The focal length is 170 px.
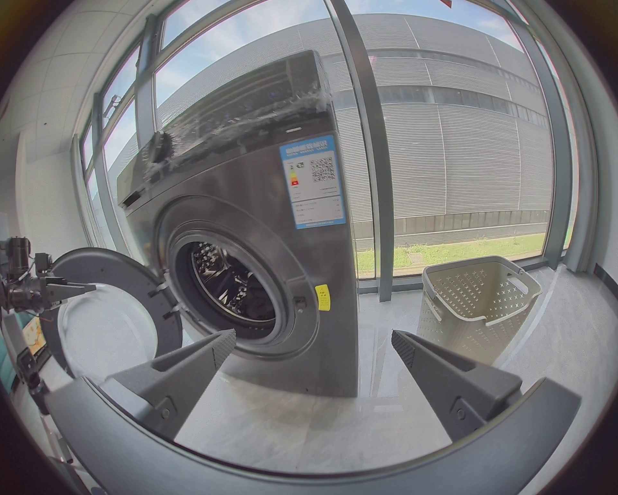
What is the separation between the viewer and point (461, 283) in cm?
47.1

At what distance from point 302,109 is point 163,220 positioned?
34.1 cm

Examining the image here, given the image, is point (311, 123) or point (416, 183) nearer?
point (311, 123)

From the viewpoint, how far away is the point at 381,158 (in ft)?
1.924

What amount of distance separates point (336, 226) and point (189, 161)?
246mm

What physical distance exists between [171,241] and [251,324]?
31.0 centimetres

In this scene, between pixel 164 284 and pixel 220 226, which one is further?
pixel 164 284

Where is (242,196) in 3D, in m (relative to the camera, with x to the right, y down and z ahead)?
(-0.095, -0.072, 0.223)

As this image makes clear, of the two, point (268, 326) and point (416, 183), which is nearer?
point (268, 326)

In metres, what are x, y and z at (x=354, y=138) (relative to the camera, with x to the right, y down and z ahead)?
(0.213, -0.514, 0.695)

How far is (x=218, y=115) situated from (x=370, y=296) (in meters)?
0.987

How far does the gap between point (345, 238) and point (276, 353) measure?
0.360 meters

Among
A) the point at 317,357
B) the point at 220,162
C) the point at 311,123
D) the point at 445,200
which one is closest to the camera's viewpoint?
the point at 311,123

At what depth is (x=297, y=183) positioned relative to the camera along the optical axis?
20.1cm

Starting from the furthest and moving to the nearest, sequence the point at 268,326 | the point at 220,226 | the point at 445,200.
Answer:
the point at 445,200
the point at 268,326
the point at 220,226

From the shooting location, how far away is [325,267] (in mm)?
244

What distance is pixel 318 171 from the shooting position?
191 millimetres

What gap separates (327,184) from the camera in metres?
0.195

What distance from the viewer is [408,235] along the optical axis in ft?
2.644

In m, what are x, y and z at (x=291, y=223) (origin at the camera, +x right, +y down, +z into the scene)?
(-0.023, -0.033, 0.225)

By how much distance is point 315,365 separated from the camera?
1.202 ft

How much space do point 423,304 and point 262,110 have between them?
633mm

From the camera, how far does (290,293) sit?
0.947 ft
